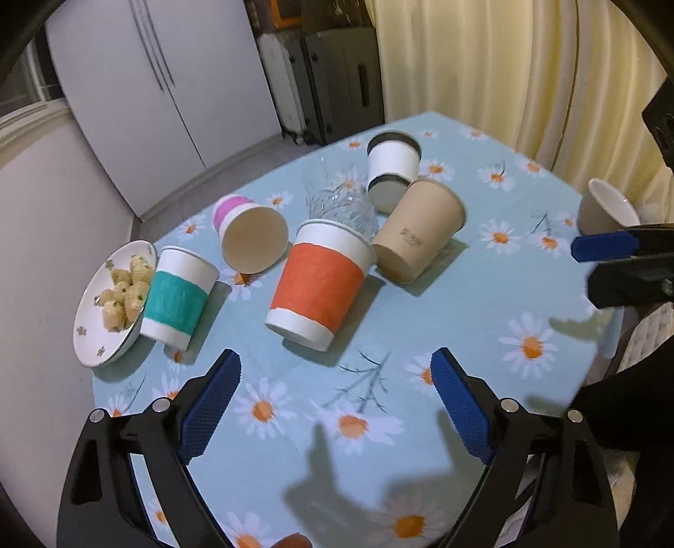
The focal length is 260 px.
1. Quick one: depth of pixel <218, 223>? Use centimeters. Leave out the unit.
25.9
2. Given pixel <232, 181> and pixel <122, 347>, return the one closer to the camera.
pixel <122, 347>
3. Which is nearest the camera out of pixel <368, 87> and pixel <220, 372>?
pixel <220, 372>
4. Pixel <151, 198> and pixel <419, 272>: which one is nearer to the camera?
pixel <419, 272>
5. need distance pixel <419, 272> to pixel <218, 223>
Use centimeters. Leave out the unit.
21.4
